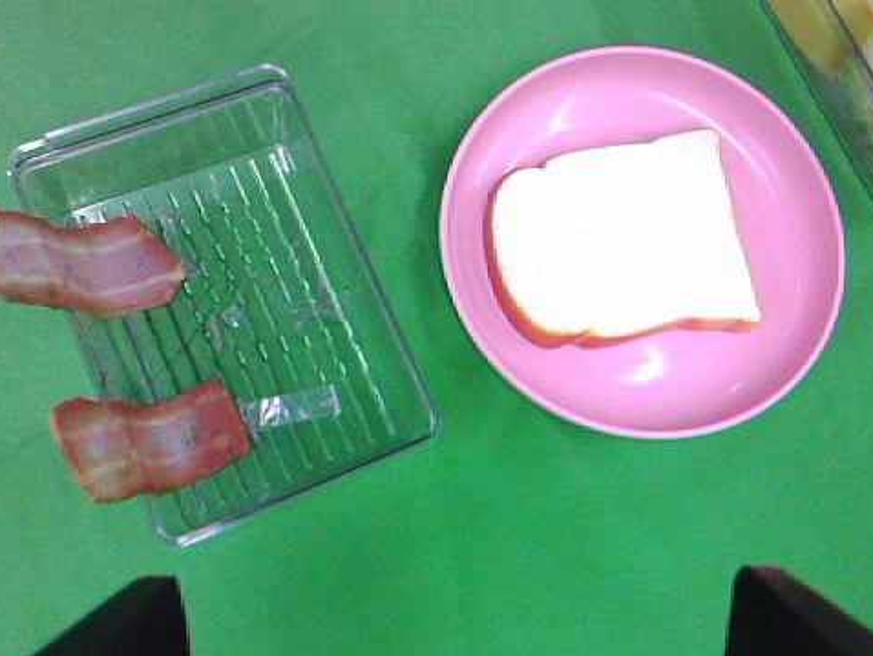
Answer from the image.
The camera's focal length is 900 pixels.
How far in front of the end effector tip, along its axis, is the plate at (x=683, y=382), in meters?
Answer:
0.338 meters.
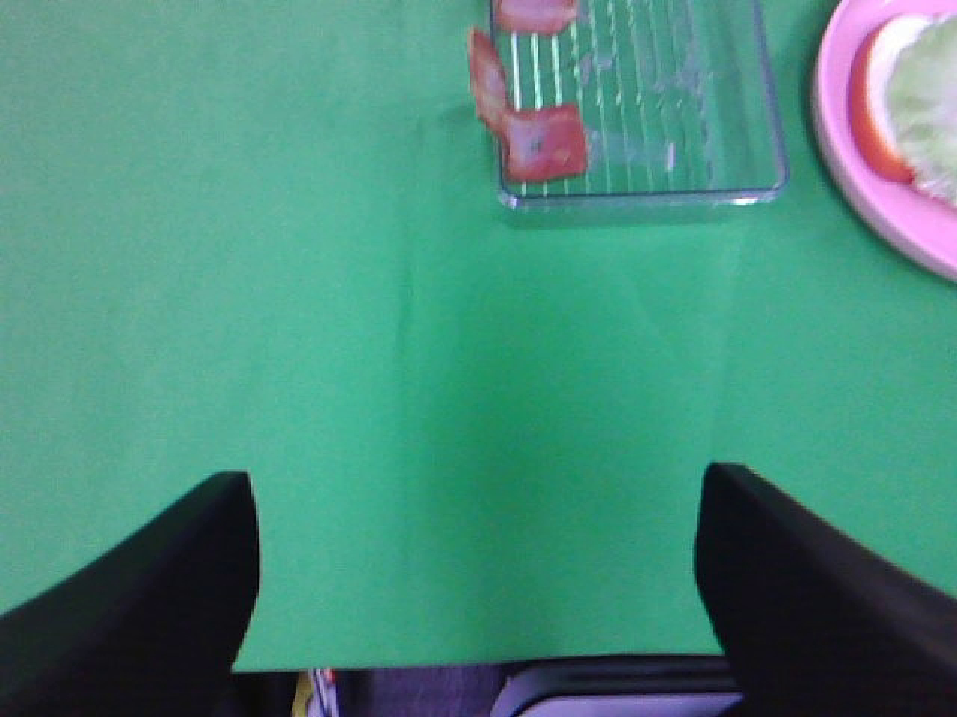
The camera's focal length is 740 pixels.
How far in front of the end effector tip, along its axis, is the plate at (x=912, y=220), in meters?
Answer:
0.270 meters.
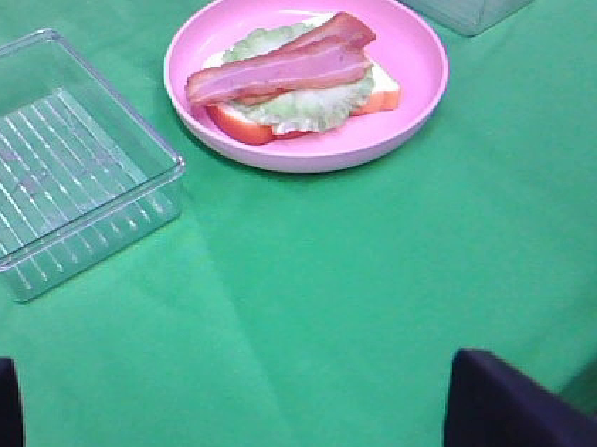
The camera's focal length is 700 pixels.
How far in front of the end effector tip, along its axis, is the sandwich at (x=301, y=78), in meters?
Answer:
0.406 meters.
